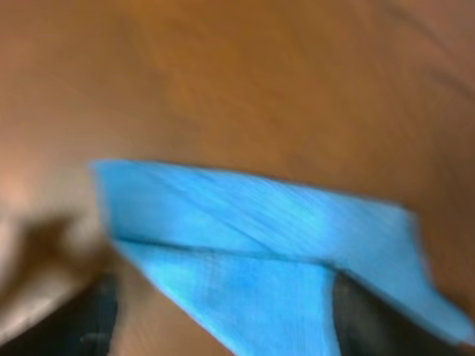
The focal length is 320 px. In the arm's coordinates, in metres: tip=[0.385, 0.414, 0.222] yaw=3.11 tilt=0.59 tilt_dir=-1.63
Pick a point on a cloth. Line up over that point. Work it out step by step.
Cloth: at (238, 241)
Going straight down, the gripper lands at: (216, 248)
Offset right in the picture ≈ 0.023 m
Offset up in the picture ≈ 0.007 m
Picture right, in the arm's axes = (cos(yaw), sin(yaw)) = (cos(3.11), sin(3.11)) = (-1.000, 0.032)
Picture up, in the arm's axes = (-sin(yaw), cos(yaw)) = (-0.032, -1.000)
Move = offset right · picture right + offset up · picture up = 0.023 · (-1.000, 0.032) + 0.007 · (-0.032, -1.000) = (-0.023, -0.006) m
Target = tip + move = (0.385, 0.414) + (-0.023, -0.006) = (0.362, 0.408) m
Length of the move = √((-0.023)² + (-0.006)²) = 0.024 m
Lined up already (within 0.02 m)? 0.024 ≥ 0.02, so no
